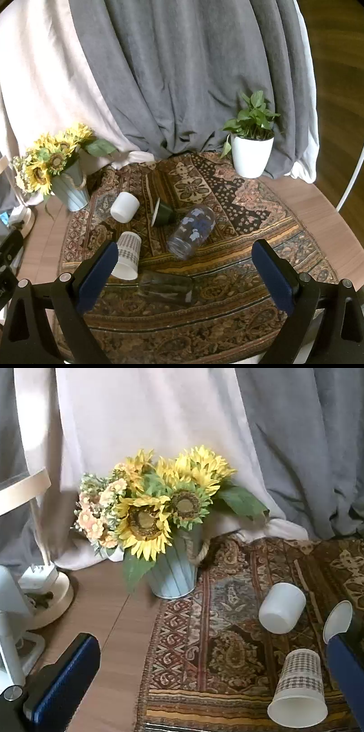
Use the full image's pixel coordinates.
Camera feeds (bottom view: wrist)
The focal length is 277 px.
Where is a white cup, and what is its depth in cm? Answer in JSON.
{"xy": [282, 607], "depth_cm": 41.7}
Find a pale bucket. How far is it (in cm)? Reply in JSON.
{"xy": [174, 572], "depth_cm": 50.0}
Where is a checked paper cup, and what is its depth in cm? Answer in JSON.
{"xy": [299, 689], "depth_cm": 28.1}
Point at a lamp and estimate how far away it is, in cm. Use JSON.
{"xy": [37, 571], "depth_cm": 54.9}
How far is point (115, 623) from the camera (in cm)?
48.7
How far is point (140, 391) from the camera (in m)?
0.448
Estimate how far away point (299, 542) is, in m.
0.629
